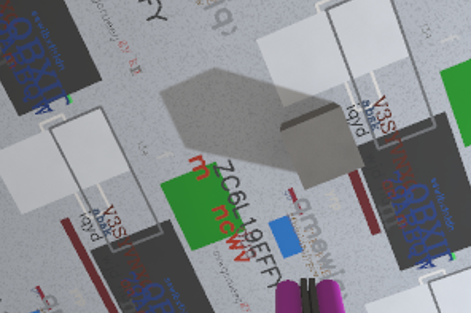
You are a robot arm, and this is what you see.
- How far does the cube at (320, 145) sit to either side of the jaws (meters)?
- 0.017 meters right
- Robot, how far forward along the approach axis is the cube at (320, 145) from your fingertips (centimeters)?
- 11.8 centimeters
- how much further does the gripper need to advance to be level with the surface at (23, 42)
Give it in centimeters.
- 17.9 centimeters
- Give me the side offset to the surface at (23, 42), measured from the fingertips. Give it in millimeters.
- 195 millimeters left
